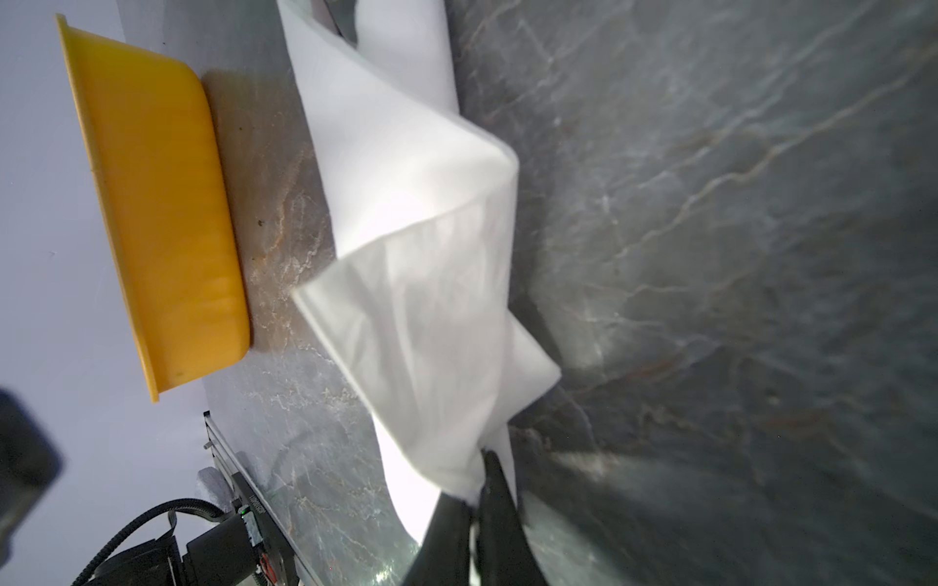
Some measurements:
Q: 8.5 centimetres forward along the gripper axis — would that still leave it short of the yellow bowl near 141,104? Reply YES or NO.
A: YES
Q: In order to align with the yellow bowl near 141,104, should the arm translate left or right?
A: left
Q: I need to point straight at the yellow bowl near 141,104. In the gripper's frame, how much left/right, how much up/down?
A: 20.7 centimetres left, 8.7 centimetres up
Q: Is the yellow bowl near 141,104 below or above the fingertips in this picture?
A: above
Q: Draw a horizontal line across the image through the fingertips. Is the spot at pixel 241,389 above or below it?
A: above
